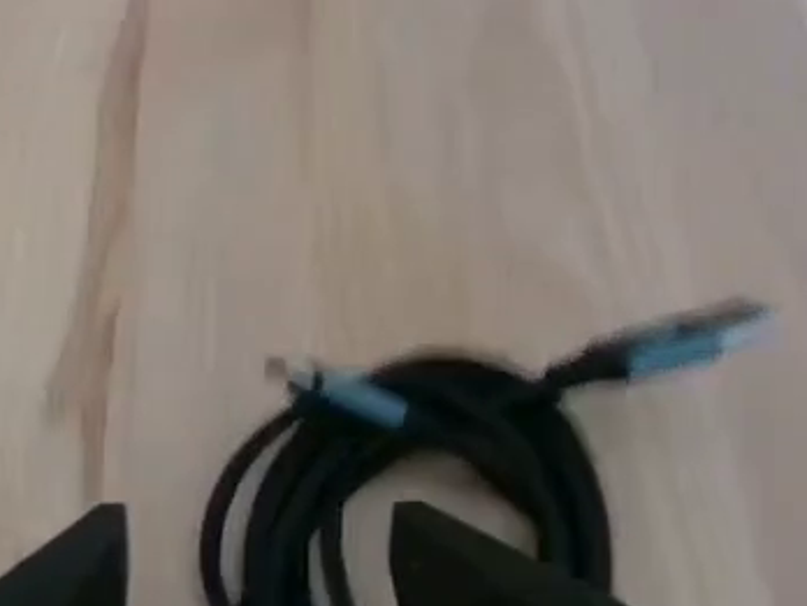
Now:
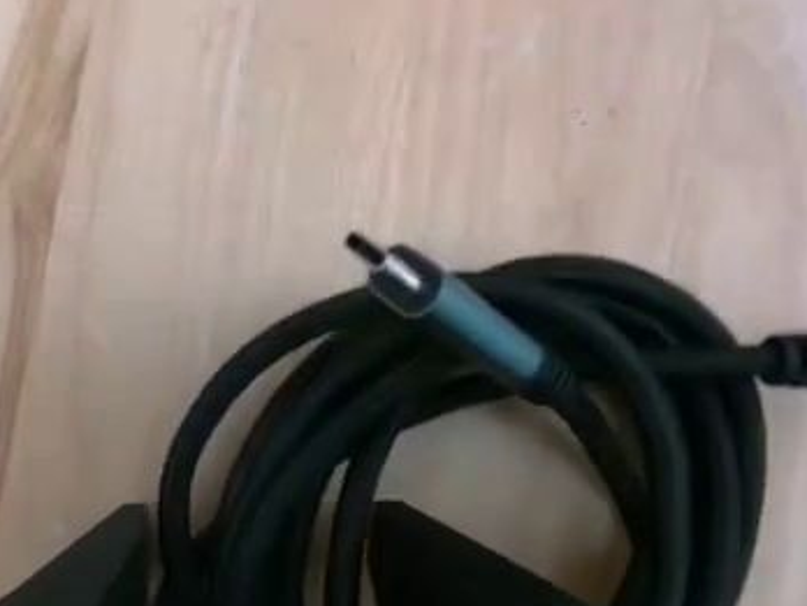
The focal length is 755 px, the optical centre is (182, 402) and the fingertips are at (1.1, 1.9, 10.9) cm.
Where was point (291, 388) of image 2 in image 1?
[272, 472]
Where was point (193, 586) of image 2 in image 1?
out of view
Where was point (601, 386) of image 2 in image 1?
[474, 433]
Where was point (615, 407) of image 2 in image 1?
[485, 442]
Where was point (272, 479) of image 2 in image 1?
[272, 531]
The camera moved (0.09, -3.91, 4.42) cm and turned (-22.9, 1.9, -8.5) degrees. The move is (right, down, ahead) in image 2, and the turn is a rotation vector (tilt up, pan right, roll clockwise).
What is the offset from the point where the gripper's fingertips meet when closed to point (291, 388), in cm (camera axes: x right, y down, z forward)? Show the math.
Match in image 1: (272, 472)
Lens distortion: small
With the camera's turn undone = (272, 472) rotated by (22.9, -1.9, 8.5) degrees = (261, 175)
Disparity in y = 175 - 388 = -213 px
Pixels from centre = 175 - 402 = -227 px
Depth = (focal length · move down - pixels from centre · move ahead) / disparity = (755 · (-3.91) - (-227) · 4.42) / (-213) = (-2952.05 - (-1003.34)) / (-213) = -1948.71 / (-213) = 9.1 cm
Right of the camera = (x - centre x) · depth / focal length = (291 - 182) · 9.1 / 755 = 1.3 cm
Down from the camera = (y - centre y) · depth / focal length = (388 - 402) · 9.1 / 755 = -0.2 cm
From the fingertips = (right, down, depth) - fingertips = (1.3, -0.2, 9.1) - (1.1, 1.9, 10.9) = (0.2, -2.1, -1.8) cm
Would closing now pinch that exact spot? no
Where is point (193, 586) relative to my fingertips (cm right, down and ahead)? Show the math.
Match in image 1: out of view, so can't triangulate
Depth by eye ≈ 9.8 cm
Right of the camera = (x - centre x) · depth / focal length = (193 - 182) · 9.8 / 755 = 0.1 cm
Down from the camera = (y - centre y) · depth / focal length = (586 - 402) · 9.8 / 755 = 2.4 cm
From the fingertips = (right, down, depth) - fingertips = (0.1, 2.4, 9.8) - (1.1, 1.9, 10.9) = (-1.0, 0.5, -1.1) cm
Would closing now pinch that exact spot? yes
